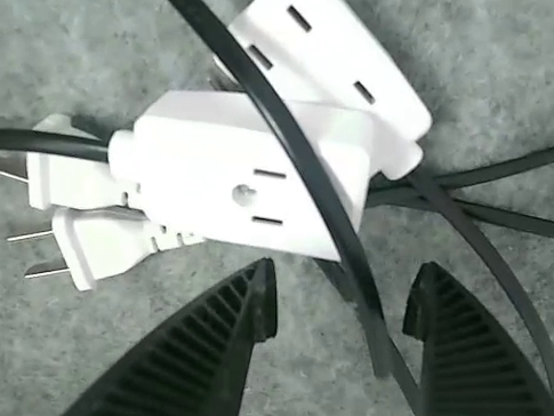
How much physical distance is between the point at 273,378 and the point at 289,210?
9.1cm

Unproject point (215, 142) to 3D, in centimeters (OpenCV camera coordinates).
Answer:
(-1.3, -1.4, 11.0)

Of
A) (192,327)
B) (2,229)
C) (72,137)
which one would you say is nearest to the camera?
(192,327)

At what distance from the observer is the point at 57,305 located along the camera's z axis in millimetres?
170

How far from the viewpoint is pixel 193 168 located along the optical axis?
113 millimetres

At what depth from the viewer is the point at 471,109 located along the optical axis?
0.146m

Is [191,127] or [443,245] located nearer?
[191,127]

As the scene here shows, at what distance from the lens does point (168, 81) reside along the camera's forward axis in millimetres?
142

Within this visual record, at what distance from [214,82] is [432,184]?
0.227ft

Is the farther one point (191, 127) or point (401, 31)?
point (401, 31)

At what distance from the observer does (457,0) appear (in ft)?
0.442

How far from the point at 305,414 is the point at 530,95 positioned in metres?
0.133

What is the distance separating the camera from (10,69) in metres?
0.140

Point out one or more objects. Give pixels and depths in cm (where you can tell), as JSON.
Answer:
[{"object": "outlets", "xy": [245, 177], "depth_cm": 11.2}, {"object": "black cord", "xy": [286, 130]}]

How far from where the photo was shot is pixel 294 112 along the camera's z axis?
0.377 feet

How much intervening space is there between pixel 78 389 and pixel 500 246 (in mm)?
150

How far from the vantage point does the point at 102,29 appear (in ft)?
0.448

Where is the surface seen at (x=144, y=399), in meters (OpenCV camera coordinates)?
(-0.021, 0.031, 0.087)
